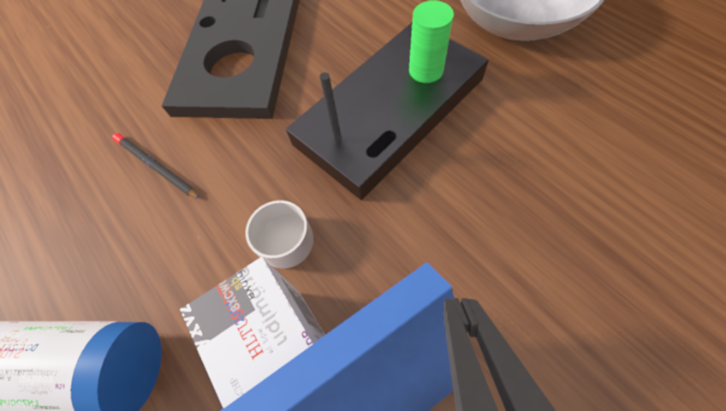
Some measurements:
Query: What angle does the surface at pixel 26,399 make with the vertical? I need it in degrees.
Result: 56
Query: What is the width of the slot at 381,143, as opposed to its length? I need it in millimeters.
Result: 12
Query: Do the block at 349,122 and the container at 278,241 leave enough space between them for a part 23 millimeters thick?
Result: yes
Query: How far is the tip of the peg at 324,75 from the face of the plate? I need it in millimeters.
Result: 67
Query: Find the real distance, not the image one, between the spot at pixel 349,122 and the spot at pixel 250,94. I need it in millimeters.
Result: 101
